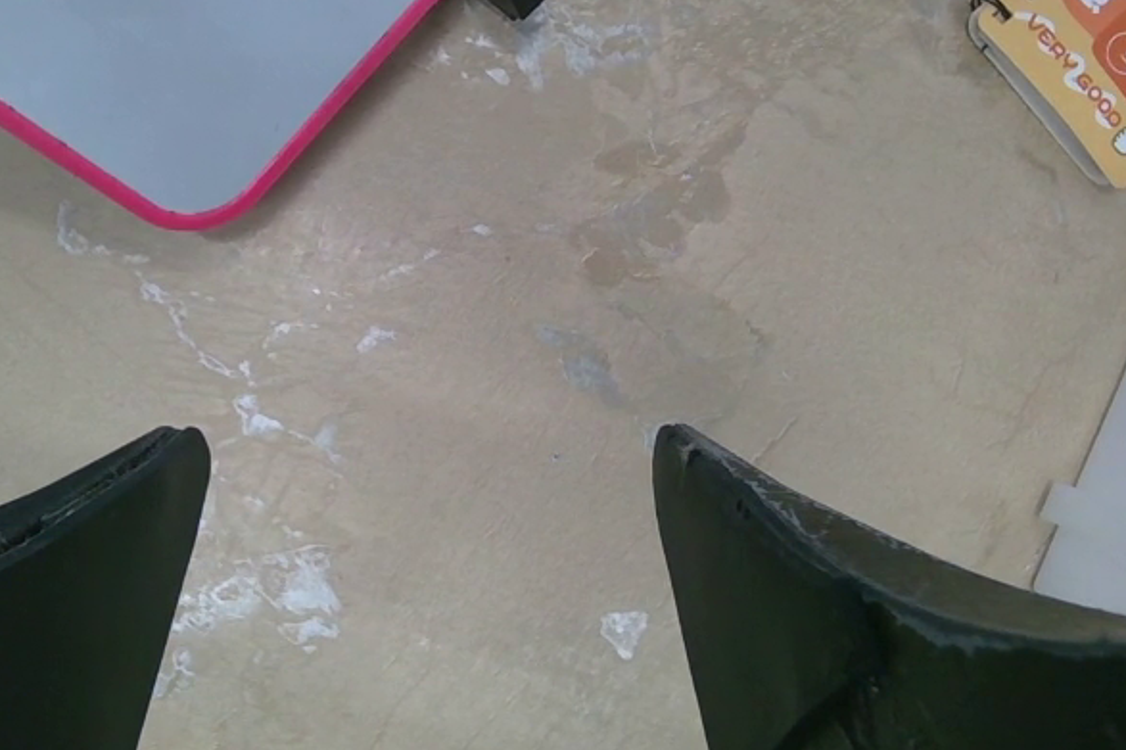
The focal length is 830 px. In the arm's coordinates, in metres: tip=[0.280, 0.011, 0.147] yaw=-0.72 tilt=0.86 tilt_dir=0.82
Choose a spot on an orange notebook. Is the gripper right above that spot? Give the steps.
Orange notebook: pixel (1119, 27)
Where the gripper would land: (429, 389)
Offset right in the image ≈ 0.234 m
Offset up in the image ≈ 0.125 m
Image right, in the arm's axes = (cos(yaw), sin(yaw)) = (cos(-0.72), sin(-0.72)) = (0.752, -0.659)
Image up, in the arm's axes = (-sin(yaw), cos(yaw)) = (0.659, 0.752)
Move = offset right * image right + offset up * image up = 0.234 * (0.752, -0.659) + 0.125 * (0.659, 0.752) = (0.258, -0.060) m
New position = tip + move = (0.280, 0.011) + (0.258, -0.060) = (0.538, -0.049) m
Distance to move = sqrt(0.258^2 + (-0.060)^2) = 0.265 m
Lined up (within 0.02 m)? 0.265 >= 0.02, so no
